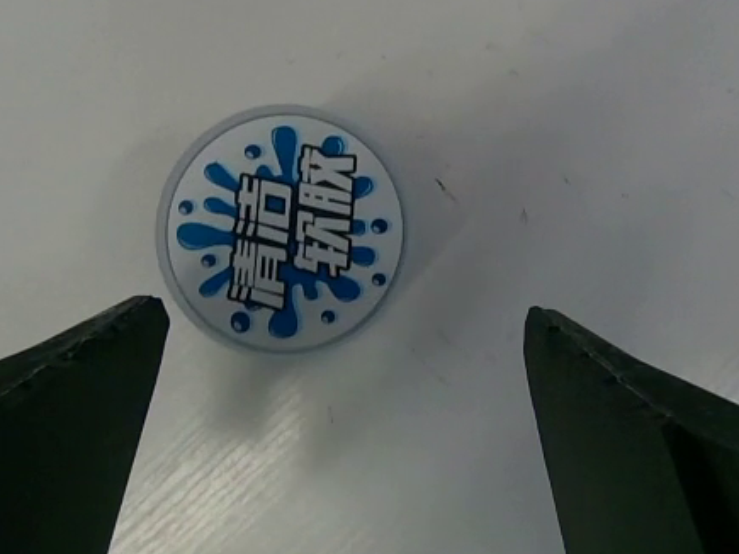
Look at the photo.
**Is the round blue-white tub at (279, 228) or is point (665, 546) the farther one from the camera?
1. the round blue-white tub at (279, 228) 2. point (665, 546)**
1

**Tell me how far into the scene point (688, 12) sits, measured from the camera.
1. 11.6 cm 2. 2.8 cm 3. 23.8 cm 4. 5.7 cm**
3

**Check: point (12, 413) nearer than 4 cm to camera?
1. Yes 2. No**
2

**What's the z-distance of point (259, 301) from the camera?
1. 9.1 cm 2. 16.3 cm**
2

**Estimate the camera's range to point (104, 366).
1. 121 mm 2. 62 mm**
1

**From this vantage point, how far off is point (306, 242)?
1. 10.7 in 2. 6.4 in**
2

